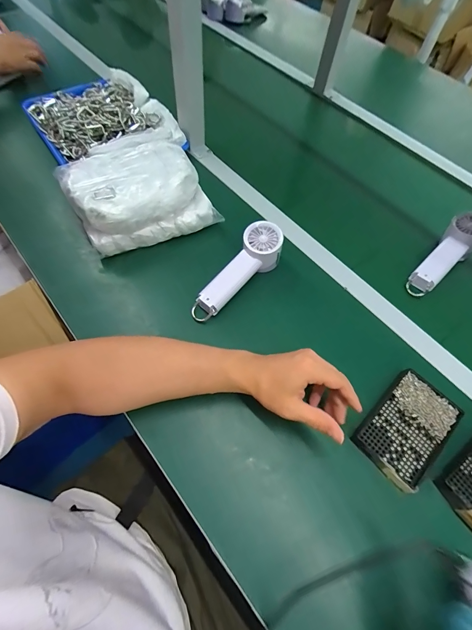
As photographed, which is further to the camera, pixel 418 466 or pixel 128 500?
pixel 128 500

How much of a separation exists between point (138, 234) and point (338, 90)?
762 millimetres

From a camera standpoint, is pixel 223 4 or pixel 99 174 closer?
pixel 99 174

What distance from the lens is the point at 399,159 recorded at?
1.033m

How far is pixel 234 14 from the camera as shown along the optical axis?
100.7cm

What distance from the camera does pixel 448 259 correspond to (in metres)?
0.552

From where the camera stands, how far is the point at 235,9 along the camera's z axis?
3.284ft

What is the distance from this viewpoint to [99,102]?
62.6cm

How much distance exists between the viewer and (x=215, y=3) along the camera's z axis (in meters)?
0.963

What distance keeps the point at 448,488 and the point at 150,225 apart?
56.3cm

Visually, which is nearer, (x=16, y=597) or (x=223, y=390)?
(x=16, y=597)

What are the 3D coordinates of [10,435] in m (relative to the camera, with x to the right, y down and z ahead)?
(-0.216, 0.116, 0.295)

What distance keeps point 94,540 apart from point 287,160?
1.416 meters

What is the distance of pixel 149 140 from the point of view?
1.933 feet

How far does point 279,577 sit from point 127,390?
28.5 centimetres

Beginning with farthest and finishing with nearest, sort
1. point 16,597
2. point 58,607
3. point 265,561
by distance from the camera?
point 265,561, point 58,607, point 16,597

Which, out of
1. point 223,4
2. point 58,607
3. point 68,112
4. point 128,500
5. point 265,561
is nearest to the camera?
point 58,607

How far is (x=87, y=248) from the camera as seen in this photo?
537 mm

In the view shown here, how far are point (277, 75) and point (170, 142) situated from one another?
736 mm

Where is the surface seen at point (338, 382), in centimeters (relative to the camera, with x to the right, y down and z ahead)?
(12.0, 7.9, 36.3)

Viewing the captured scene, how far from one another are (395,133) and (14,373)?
3.499 ft

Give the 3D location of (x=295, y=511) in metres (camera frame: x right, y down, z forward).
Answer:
(0.076, 0.248, 0.390)

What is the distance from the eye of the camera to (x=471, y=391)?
0.461 meters
